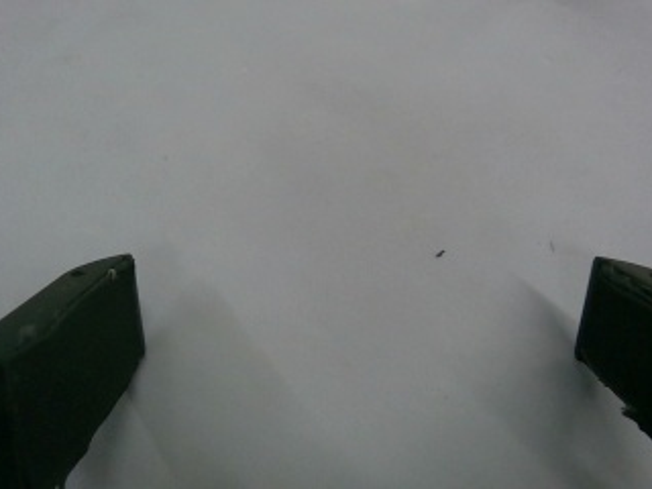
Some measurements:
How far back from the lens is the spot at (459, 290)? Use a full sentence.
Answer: Looking through the camera, the spot at (459, 290) is about 103 millimetres away.
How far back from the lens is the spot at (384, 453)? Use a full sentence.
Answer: Looking through the camera, the spot at (384, 453) is about 88 millimetres away.
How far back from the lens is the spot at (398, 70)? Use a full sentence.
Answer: Looking through the camera, the spot at (398, 70) is about 135 millimetres away.
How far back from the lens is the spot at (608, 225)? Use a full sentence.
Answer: Looking through the camera, the spot at (608, 225) is about 113 millimetres away.
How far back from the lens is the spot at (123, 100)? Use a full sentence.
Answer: Looking through the camera, the spot at (123, 100) is about 126 millimetres away.
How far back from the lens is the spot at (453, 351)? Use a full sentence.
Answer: Looking through the camera, the spot at (453, 351) is about 97 millimetres away.
